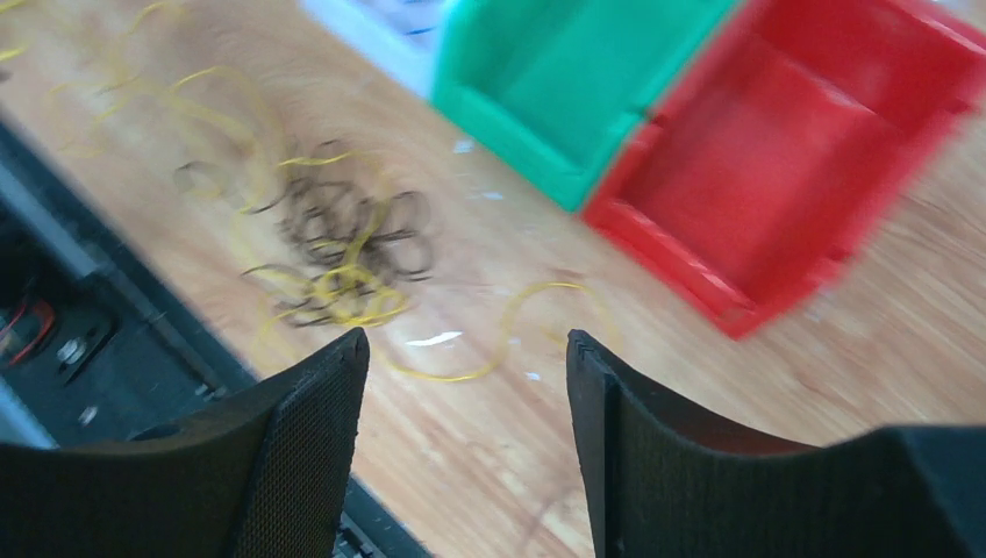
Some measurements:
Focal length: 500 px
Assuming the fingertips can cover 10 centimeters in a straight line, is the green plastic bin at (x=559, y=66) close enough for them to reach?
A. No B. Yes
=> A. No
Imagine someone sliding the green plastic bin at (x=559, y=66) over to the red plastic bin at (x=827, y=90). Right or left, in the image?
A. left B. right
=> B. right
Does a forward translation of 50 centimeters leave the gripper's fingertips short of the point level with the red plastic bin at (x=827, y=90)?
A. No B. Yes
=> A. No
